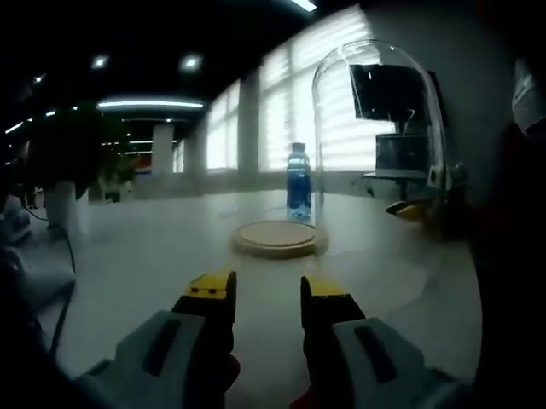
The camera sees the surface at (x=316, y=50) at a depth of 1420 millimeters.
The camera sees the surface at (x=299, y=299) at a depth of 170 millimeters.
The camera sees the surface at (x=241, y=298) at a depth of 172 millimeters.
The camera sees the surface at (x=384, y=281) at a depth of 179 millimeters.
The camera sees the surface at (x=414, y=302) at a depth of 125 millimeters.
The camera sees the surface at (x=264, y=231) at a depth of 346 millimeters.
